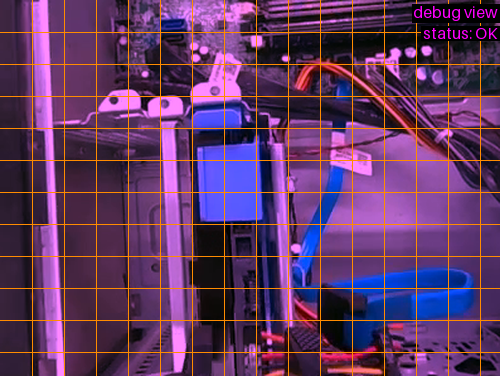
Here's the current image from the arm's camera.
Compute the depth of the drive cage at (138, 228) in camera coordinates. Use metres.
0.332 m

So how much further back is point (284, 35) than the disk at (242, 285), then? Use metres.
0.109 m

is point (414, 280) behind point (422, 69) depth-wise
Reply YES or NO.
NO

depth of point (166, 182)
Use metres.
0.178 m

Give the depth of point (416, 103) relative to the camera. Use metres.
0.258 m

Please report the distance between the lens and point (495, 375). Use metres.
0.267 m

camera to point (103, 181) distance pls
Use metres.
0.291 m

